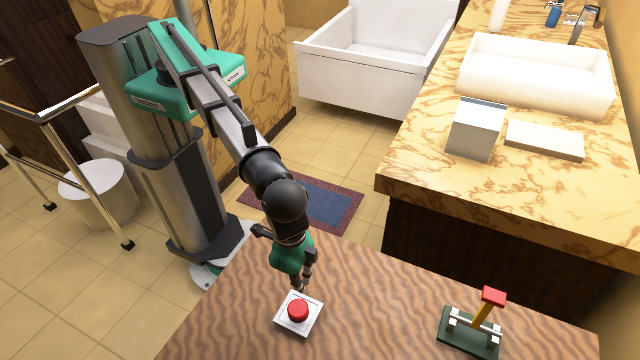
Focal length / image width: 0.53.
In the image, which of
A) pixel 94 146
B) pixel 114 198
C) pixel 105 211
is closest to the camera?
pixel 105 211

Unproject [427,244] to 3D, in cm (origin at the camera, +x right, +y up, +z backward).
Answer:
(37.4, -22.5, -119.8)

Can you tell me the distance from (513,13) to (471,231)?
1565mm

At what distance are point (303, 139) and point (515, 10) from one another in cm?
158.2

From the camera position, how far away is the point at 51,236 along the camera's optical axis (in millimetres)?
2050

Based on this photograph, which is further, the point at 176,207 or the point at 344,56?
the point at 344,56

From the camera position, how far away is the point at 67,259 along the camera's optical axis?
6.332 ft

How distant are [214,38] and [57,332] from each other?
1.59 metres

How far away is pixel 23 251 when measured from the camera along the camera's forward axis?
197.6 cm

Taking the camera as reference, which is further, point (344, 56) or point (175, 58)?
point (344, 56)

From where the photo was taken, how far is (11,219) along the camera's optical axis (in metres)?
2.15

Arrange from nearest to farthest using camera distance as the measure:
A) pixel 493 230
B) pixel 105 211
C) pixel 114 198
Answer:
1. pixel 493 230
2. pixel 105 211
3. pixel 114 198

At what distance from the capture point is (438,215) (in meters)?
1.09

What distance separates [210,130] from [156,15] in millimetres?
1064

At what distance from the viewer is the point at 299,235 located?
60.3 centimetres

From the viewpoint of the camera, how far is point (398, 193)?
1048 millimetres

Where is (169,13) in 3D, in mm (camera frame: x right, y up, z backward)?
(-673, 744, -1538)

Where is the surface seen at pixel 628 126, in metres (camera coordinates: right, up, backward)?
(1.111, 0.193, -1.240)

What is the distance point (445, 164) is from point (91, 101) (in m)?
2.02

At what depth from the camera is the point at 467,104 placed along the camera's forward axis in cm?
101.5

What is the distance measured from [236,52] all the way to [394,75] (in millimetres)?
1033

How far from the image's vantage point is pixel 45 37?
73.00 inches

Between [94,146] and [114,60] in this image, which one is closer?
[114,60]
